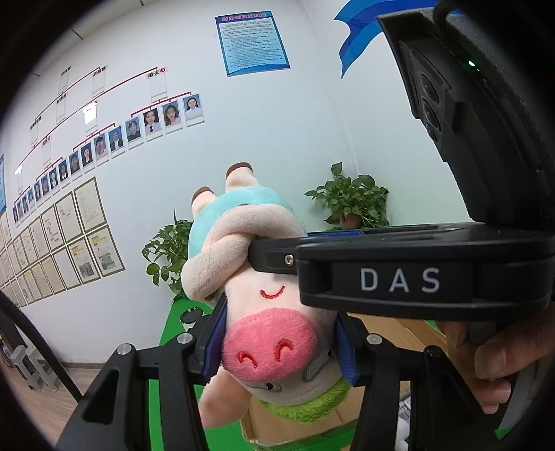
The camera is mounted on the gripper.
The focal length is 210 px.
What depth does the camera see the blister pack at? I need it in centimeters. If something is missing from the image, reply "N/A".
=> N/A
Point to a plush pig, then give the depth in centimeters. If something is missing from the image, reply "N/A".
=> (271, 333), 8.3 cm
